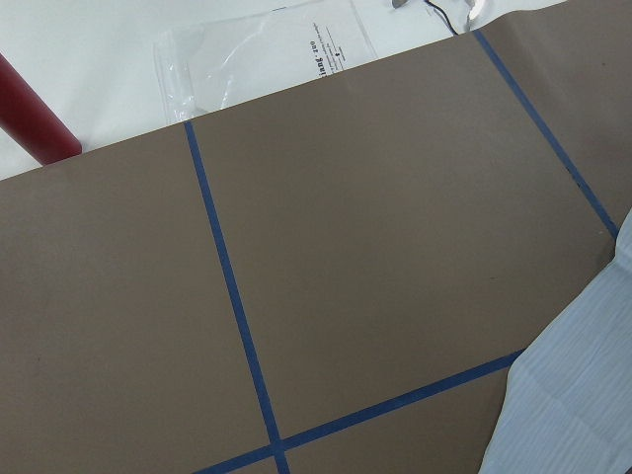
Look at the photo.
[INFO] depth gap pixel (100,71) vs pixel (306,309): 29.0 centimetres.
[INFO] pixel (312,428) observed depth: 42.7 centimetres.
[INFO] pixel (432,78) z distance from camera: 58.3 centimetres.
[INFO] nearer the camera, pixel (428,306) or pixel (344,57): Pixel (428,306).
